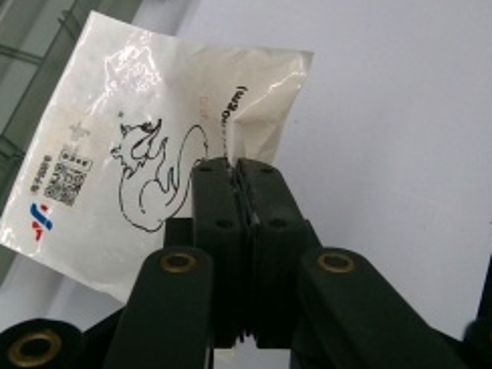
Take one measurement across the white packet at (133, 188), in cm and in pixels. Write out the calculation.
True size ≈ 6.7 cm
Opposite edges: (90, 284), (198, 45)
Apparent size = sqrt((198 - 90)^2 + (284 - 45)^2) = 262 px
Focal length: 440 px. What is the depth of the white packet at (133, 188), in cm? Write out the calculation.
Distance from the camera = focal length * true size / apparent size = 440 * 6.7 / 262 = 11.3 cm
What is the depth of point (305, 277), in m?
0.072
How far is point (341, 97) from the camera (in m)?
0.172
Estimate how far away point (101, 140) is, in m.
0.118
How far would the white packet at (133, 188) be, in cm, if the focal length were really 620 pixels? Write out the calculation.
Distance from the camera = focal length * true size / apparent size = 620 * 6.7 / 262 = 15.9 cm
